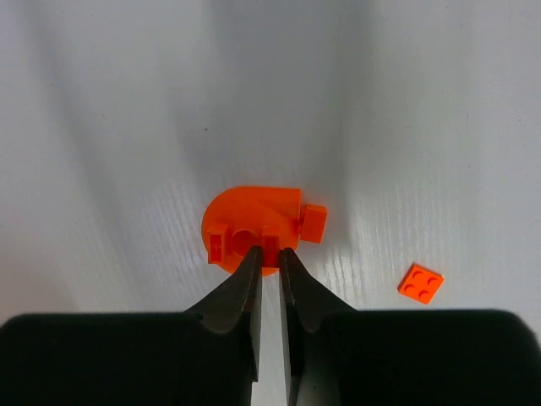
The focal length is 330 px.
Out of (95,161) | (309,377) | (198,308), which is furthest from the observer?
(95,161)

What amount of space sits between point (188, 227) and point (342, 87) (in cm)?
9.6

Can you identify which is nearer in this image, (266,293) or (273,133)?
(273,133)

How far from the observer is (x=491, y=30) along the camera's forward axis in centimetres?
13.0

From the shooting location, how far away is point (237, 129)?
147 millimetres

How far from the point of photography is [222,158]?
152mm

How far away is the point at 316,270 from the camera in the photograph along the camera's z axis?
16.5 cm

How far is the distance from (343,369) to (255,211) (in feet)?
0.38

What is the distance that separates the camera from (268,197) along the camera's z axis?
152mm

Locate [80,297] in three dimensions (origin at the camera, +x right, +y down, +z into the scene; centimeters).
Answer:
(-10.6, 4.9, 17.9)

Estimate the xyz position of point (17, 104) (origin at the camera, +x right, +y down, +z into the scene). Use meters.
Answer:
(-0.119, -0.047, 0.151)

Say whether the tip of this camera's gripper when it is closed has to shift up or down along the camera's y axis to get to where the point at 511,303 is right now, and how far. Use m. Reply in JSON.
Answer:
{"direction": "down", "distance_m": 0.026}

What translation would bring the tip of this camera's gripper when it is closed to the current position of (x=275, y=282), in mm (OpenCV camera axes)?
(2, 17, 19)

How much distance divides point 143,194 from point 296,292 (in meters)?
0.10

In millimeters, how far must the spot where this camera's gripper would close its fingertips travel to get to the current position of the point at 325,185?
40

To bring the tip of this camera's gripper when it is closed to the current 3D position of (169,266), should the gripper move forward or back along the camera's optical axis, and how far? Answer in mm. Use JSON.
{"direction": "forward", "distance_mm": 21}

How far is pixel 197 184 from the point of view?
156mm

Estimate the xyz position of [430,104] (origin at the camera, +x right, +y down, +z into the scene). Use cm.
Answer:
(6.5, -4.3, 13.9)

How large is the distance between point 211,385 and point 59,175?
0.15 metres

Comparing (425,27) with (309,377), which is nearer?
(309,377)

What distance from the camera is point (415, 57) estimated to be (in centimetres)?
13.4

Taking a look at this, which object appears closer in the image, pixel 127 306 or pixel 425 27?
pixel 425 27

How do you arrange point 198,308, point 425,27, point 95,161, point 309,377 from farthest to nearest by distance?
point 95,161 → point 425,27 → point 198,308 → point 309,377

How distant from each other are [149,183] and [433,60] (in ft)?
0.44

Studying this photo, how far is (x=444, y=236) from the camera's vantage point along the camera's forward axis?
155mm

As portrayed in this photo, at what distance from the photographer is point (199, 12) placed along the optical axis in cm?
13.5

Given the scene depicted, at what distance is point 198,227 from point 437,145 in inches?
4.55
